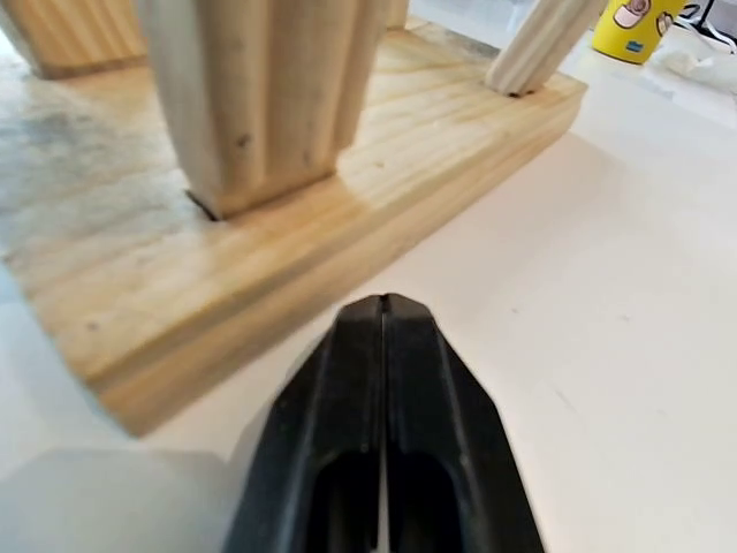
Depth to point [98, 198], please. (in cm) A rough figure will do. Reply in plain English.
It's roughly 9 cm from the lens.

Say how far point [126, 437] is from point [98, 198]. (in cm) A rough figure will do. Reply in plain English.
The distance is about 6 cm.

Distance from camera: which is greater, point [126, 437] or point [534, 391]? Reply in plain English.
Point [534, 391] is the more distant one.

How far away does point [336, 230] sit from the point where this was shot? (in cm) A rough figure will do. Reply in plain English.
Close to 9 cm.

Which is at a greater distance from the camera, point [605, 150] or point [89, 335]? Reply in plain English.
Point [605, 150] is the more distant one.

